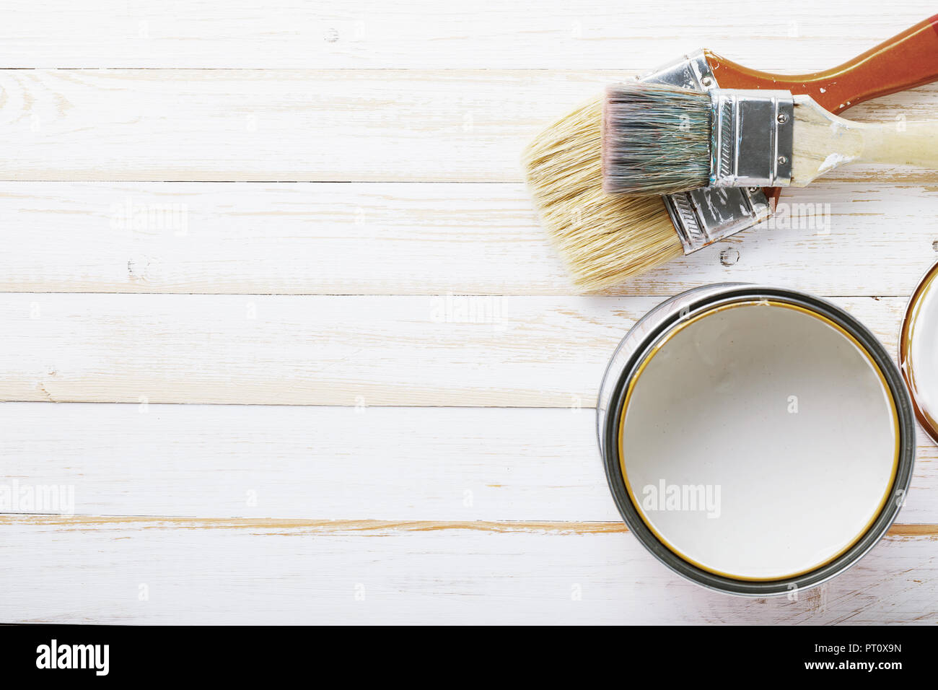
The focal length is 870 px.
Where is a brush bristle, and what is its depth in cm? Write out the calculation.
Position in the image: (592, 211)
Edge pixels: (545, 130), (637, 273)
Apparent size = √((637 − 545)² + (273 − 130)²) = 170 px
True size ≈ 9.4 cm
Distance from the camera = focal length × true size / apparent size = 870 × 9.4 / 170 = 48.1 cm
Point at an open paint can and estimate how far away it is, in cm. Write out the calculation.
Position in the image: (755, 439)
Edge pixels: (620, 346), (887, 526)
Apparent size = √((887 − 620)² + (526 − 346)²) = 322 px
True size ≈ 16.2 cm
Distance from the camera = focal length × true size / apparent size = 870 × 16.2 / 322 = 43.8 cm
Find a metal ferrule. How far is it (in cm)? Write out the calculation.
Position in the image: (707, 203)
Edge pixels: (681, 57), (721, 237)
Apparent size = √((721 − 681)² + (237 − 57)²) = 184 px
True size ≈ 10.4 cm
Distance from the camera = focal length × true size / apparent size = 870 × 10.4 / 184 = 49.2 cm
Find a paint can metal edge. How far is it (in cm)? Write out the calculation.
Position in the image: (662, 330)
Edge pixels: (622, 339), (887, 530)
Apparent size = √((887 − 622)² + (530 − 339)²) = 327 px
True size ≈ 15.8 cm
Distance from the camera = focal length × true size / apparent size = 870 × 15.8 / 327 = 42.0 cm
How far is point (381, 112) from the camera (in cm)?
51.0
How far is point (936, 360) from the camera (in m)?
0.499
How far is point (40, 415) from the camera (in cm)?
52.1
